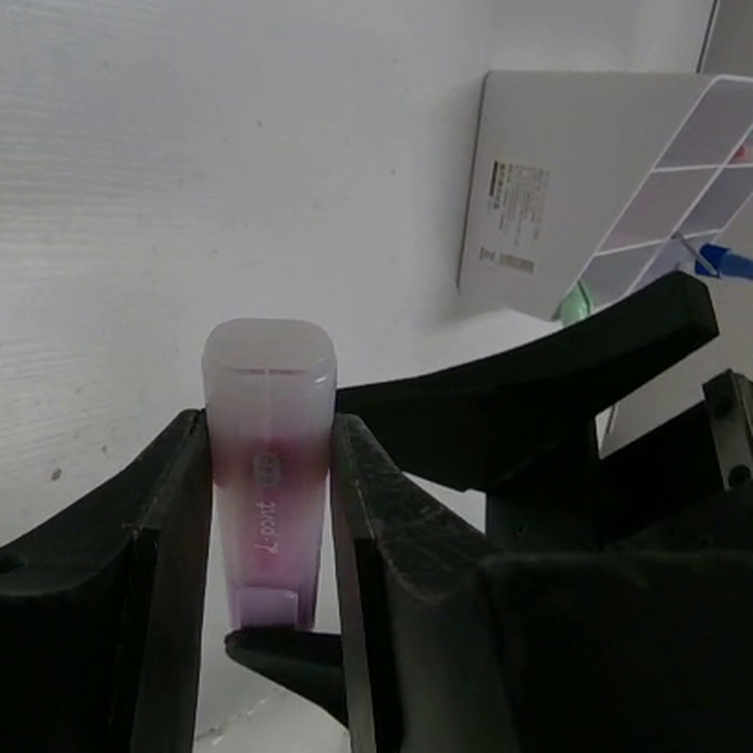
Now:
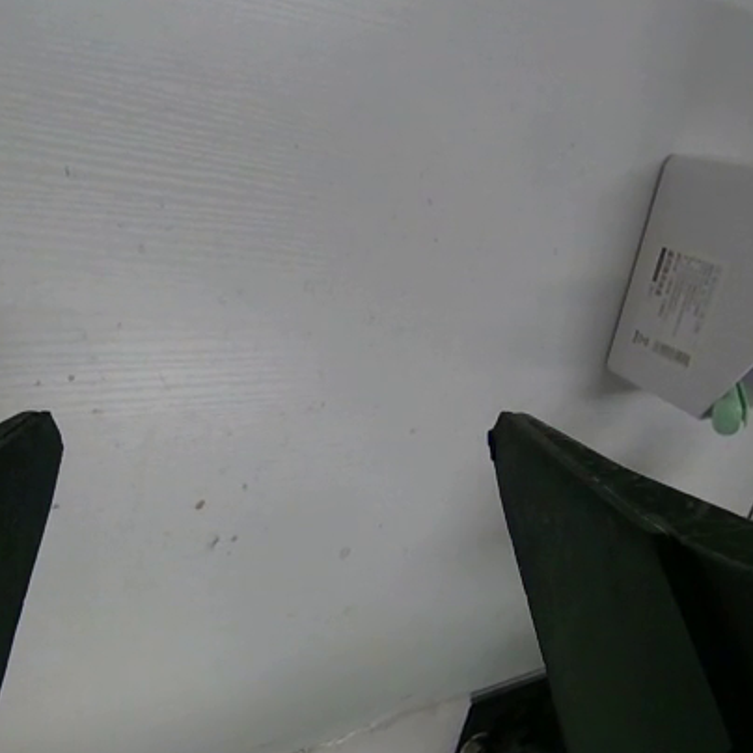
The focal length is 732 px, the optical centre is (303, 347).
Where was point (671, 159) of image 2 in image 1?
[491, 74]
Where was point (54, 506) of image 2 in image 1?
out of view
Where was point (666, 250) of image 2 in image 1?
[498, 164]
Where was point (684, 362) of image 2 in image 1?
[529, 269]
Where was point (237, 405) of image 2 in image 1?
[82, 358]
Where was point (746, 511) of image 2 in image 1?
[605, 422]
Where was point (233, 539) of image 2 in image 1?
hidden
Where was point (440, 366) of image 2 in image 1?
[295, 299]
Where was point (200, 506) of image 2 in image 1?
[56, 476]
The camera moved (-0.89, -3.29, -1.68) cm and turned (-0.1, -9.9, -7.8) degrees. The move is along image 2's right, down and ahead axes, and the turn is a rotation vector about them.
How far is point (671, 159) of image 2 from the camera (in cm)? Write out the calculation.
Same point in image 1: (491, 74)
Lens distortion: small
Without the rotation = (491, 74) rotated by (0.1, 9.9, 7.8) degrees = (672, 93)
Disparity in y = 93 - 159 = -66 px
Pixels from centre = 93 - 347 = -254 px
Depth = (focal length · move down - pixels from centre · move ahead) / disparity = (732 · (-3.29) - (-254) · (-1.68)) / (-66) = (-2408.28 - 426.72) / (-66) = -2835 / (-66) = 43.0 cm
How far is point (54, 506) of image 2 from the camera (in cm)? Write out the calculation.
Same point in image 1: out of view, so can't triangulate
Estimated depth ≈ 32.3 cm
